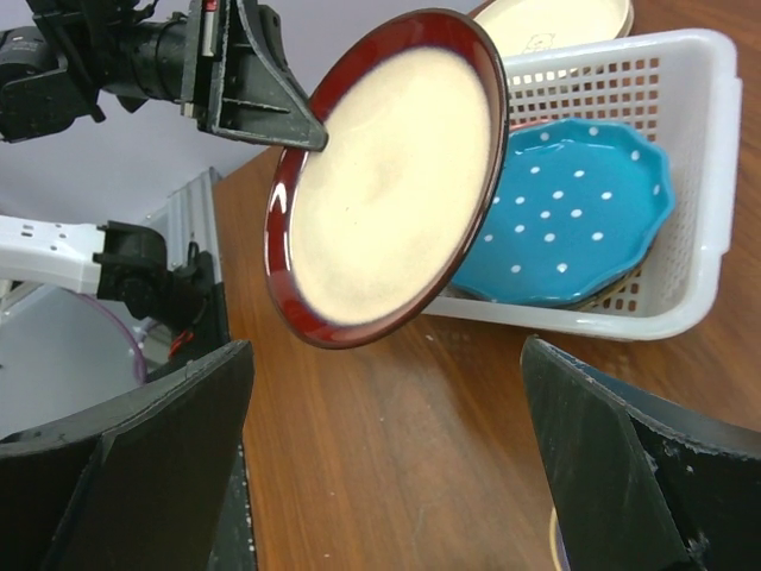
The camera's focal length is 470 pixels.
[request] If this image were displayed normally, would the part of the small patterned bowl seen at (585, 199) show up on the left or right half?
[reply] right
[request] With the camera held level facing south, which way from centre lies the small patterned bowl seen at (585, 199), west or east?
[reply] west
